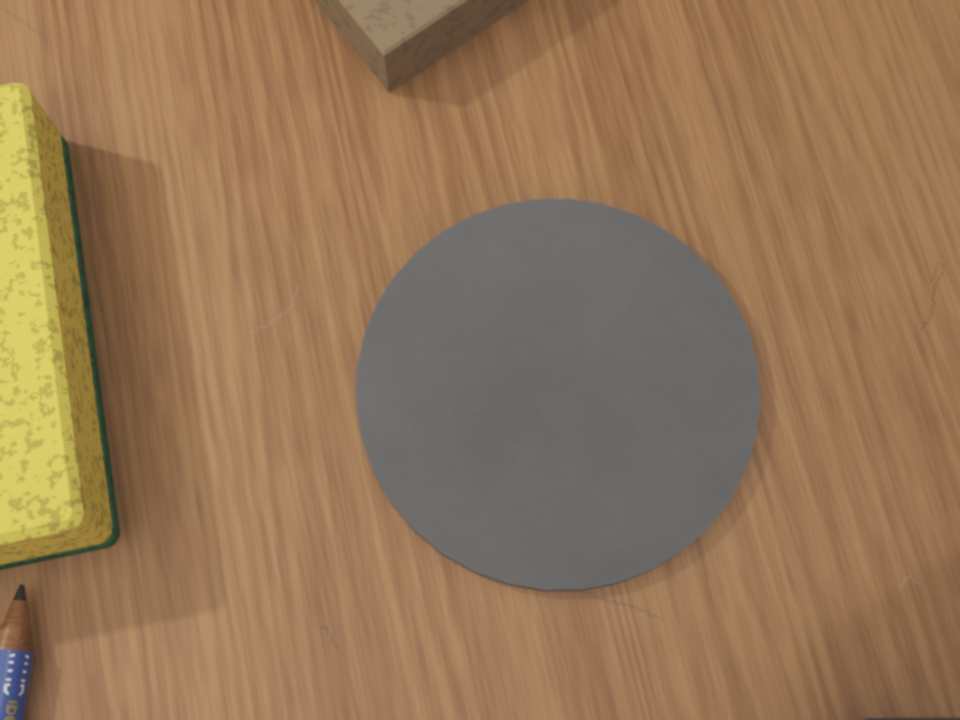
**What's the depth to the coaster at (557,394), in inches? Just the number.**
13

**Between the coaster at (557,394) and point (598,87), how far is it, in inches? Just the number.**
3

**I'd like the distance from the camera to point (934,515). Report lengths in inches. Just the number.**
12

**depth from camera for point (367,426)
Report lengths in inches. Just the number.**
12

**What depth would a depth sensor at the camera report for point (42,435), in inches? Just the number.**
11

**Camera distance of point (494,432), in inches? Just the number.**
12

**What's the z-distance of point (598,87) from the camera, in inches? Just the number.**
14

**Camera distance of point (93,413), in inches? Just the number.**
12

